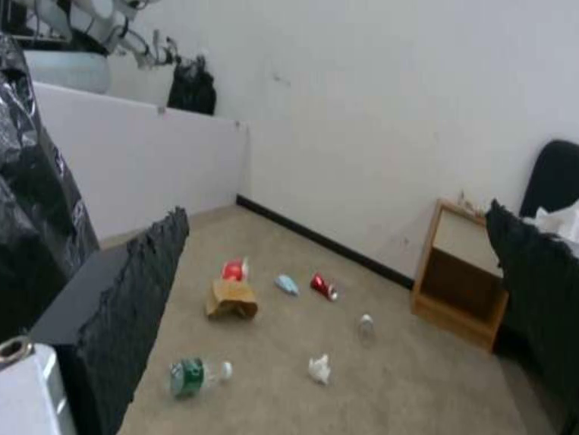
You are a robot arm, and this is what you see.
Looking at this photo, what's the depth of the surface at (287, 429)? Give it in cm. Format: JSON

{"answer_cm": 91}

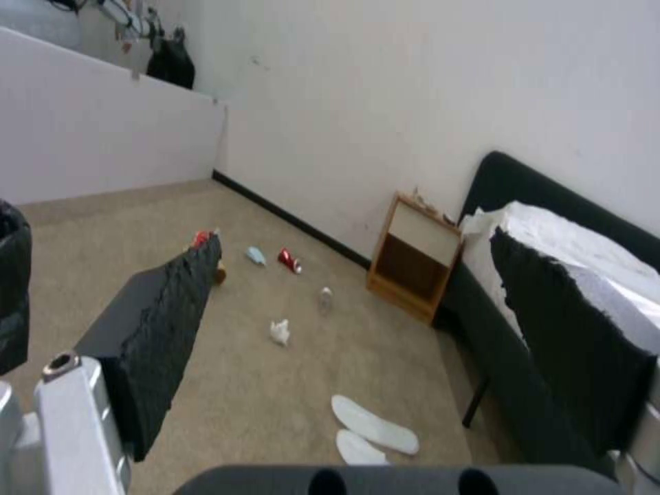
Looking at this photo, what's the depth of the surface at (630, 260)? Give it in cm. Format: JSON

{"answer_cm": 166}

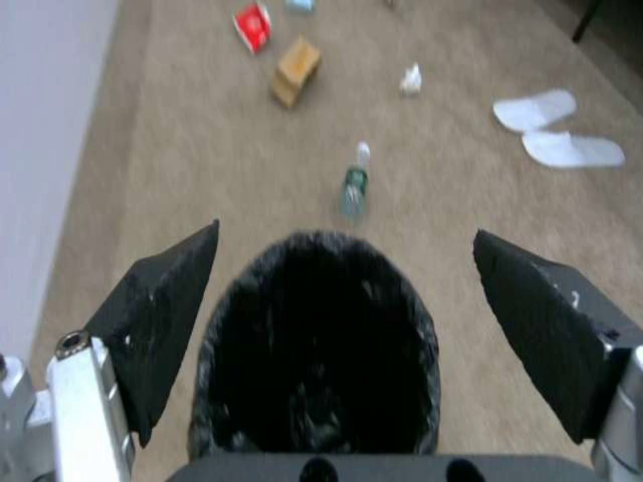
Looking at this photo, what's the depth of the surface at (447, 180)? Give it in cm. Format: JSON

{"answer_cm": 84}

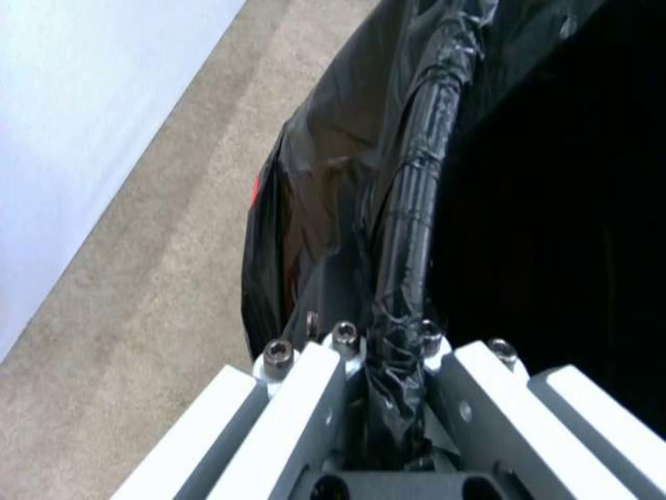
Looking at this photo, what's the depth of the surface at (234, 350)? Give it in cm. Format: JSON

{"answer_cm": 52}

